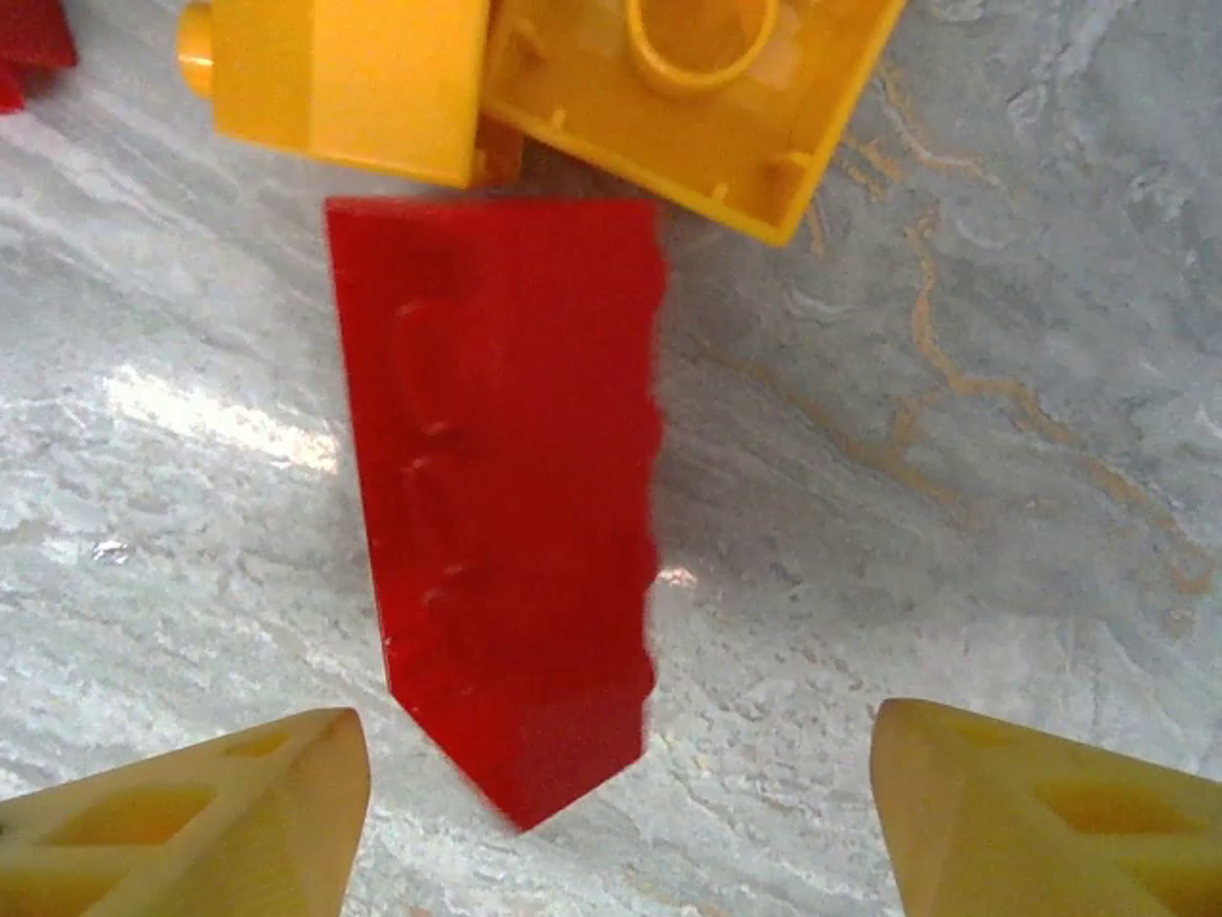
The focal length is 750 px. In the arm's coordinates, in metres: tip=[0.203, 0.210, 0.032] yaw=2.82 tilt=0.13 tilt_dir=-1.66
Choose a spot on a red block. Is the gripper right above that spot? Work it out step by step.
Red block: pixel (499, 316)
Spot straight below the gripper: (621, 741)
Error right in the picture ≈ -0.010 m
Error up in the picture ≈ 0.055 m
Picture right, in the arm's axes = (cos(yaw), sin(yaw)) = (cos(2.82), sin(2.82)) = (-0.949, 0.316)
Picture up, in the arm's axes = (-sin(yaw), cos(yaw)) = (-0.316, -0.949)
Move = error right × picture right + error up × picture up = -0.010 × (-0.949, 0.316) + 0.055 × (-0.316, -0.949) = (-0.008, -0.055) m
New position = tip + move = (0.203, 0.210) + (-0.008, -0.055) = (0.195, 0.155) m
Length of the move = √((-0.008)² + (-0.055)²) = 0.056 m
Lined up (within 0.02 m)? 0.056 ≥ 0.02, so no
